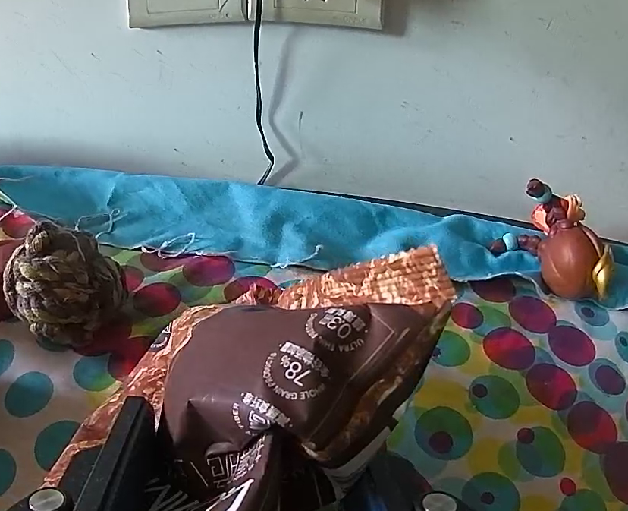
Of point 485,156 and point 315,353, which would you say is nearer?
point 315,353

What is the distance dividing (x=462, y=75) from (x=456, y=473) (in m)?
0.24

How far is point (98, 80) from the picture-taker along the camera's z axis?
305 millimetres

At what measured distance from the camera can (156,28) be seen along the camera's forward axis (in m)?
0.28

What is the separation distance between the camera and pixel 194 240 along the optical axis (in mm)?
267

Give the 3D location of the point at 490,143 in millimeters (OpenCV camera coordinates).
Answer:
(124, -78, 303)

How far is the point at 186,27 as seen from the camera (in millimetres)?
281

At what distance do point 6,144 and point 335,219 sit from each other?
0.969 feet

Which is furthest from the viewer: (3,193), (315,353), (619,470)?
(3,193)

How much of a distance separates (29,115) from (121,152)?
3.63 inches

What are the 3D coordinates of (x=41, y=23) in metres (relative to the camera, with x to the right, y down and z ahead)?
(-0.196, -0.182, 0.280)

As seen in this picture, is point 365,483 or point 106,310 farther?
point 106,310

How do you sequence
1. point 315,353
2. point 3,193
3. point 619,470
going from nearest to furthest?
point 315,353, point 619,470, point 3,193

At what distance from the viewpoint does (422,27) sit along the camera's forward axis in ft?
0.88

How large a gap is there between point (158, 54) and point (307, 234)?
16.6cm

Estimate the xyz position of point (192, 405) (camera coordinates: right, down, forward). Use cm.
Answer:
(-2.4, 3.0, 8.9)

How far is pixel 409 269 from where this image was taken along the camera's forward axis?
89 millimetres

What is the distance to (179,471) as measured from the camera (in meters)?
0.09

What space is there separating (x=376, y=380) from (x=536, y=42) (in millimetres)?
276

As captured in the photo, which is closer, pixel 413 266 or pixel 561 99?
pixel 413 266

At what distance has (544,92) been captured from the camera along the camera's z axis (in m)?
0.28

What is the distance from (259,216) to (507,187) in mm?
180

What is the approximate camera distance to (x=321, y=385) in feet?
0.26
